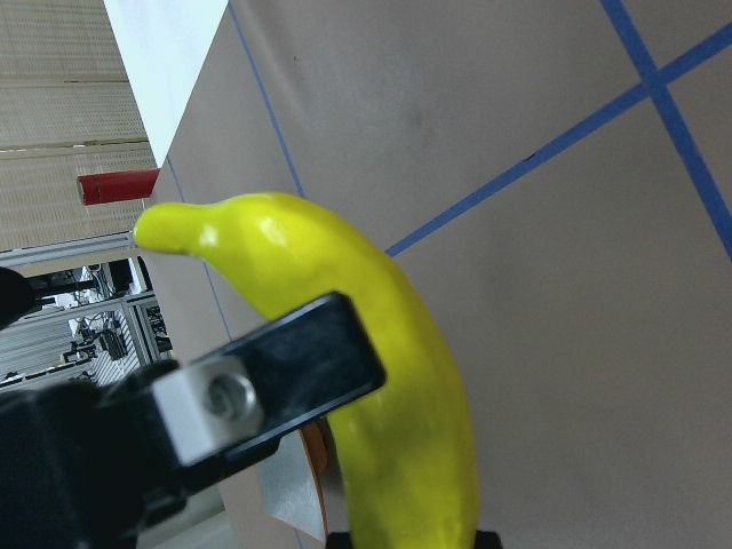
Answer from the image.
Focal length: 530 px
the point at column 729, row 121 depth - 27.8 cm.
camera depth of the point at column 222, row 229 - 15.0 cm.
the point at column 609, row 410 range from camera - 37.1 cm.
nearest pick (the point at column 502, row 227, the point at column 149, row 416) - The point at column 149, row 416.
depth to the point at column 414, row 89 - 45.4 cm.
